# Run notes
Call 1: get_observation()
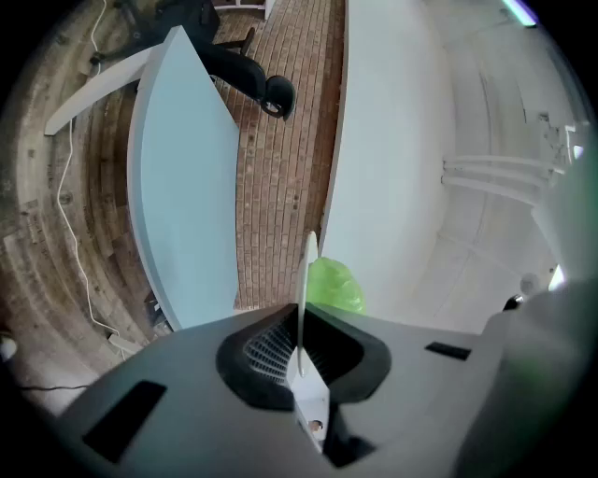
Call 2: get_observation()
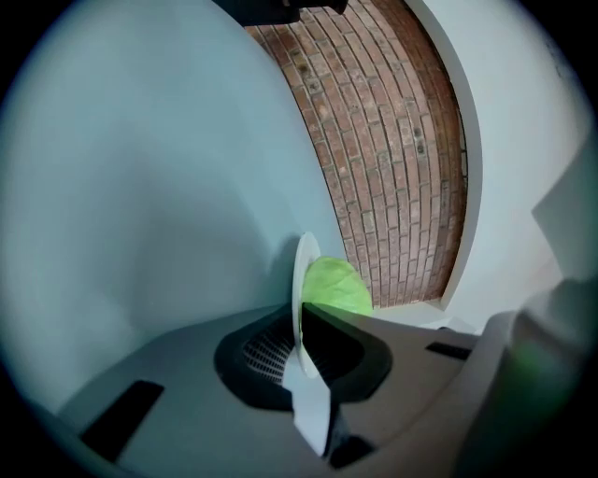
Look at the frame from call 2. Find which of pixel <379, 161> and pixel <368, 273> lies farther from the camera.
Pixel <368, 273>
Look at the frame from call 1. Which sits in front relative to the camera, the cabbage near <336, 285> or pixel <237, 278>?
The cabbage near <336, 285>
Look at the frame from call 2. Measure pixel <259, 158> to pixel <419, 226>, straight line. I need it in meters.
0.769 m
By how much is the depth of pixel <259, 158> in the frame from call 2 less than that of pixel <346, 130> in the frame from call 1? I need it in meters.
0.627 m
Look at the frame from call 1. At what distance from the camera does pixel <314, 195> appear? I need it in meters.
1.013 m
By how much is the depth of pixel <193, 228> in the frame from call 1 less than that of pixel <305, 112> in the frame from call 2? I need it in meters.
0.063 m
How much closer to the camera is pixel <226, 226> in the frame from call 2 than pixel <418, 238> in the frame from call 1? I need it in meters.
1.166 m
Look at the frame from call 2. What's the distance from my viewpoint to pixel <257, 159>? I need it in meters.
0.126 m
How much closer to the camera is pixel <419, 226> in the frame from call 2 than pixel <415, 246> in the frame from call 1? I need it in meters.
0.717 m
